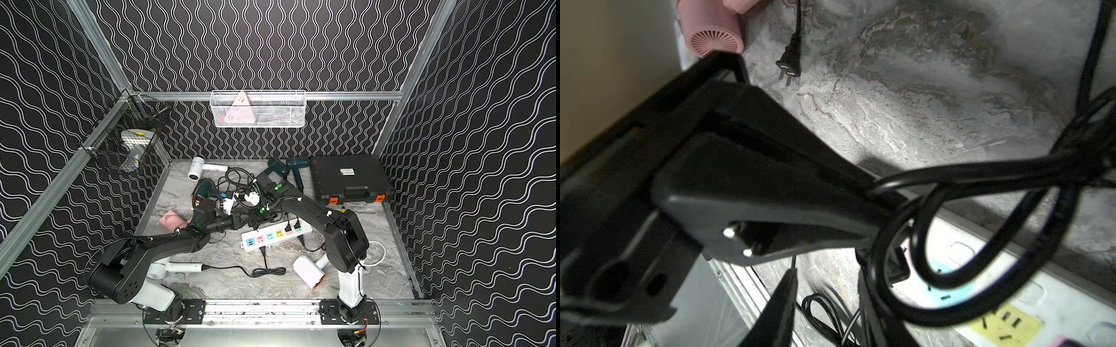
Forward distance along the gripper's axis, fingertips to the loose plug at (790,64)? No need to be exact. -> about 19cm
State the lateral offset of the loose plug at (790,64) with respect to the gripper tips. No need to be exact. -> 5cm to the left
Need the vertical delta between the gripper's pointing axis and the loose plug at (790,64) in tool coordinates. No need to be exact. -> 9cm up
